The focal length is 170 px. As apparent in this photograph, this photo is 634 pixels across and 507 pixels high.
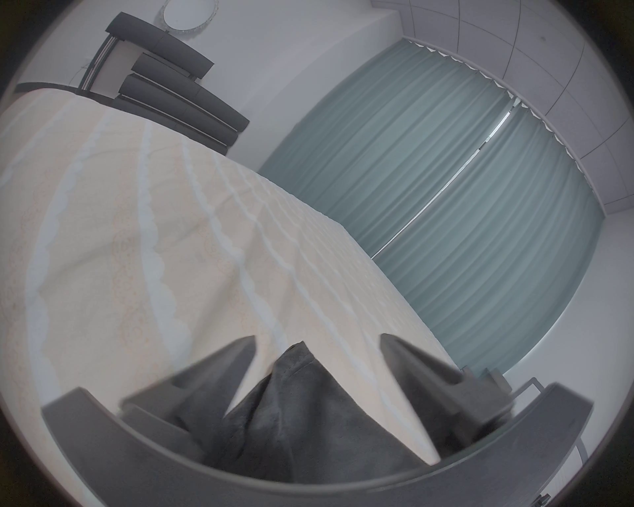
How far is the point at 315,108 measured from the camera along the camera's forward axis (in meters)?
1.615

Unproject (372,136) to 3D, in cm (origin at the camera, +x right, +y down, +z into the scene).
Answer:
(52.8, -108.7, 135.7)

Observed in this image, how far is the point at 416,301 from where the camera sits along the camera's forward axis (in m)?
1.212

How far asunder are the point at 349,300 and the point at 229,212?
0.763 ft

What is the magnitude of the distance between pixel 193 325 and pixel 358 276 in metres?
0.433

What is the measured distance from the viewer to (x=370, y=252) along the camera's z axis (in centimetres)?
137.8

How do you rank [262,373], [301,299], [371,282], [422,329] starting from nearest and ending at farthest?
1. [262,373]
2. [301,299]
3. [371,282]
4. [422,329]

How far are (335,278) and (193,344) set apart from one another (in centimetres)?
26.3

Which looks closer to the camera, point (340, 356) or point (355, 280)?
point (340, 356)

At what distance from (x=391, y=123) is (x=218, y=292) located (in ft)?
6.117

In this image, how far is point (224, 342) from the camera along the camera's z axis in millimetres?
91

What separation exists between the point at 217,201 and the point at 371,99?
6.655ft

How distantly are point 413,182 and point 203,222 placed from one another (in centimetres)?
151.1

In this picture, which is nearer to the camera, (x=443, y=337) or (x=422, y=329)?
(x=422, y=329)

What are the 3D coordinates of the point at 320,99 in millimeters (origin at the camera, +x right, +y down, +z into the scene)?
(53, -1777, 1560)

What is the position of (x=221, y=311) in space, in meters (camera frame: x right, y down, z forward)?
(-0.065, 0.040, 0.105)

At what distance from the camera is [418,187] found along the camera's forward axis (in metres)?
1.206

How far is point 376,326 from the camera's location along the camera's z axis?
0.957ft

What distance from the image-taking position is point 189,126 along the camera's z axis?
1041 mm

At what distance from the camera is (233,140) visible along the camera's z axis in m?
1.446

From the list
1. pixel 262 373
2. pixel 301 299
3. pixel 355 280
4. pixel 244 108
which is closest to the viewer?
pixel 262 373

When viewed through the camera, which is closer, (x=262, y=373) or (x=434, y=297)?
(x=262, y=373)

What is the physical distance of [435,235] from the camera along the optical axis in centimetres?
115.8
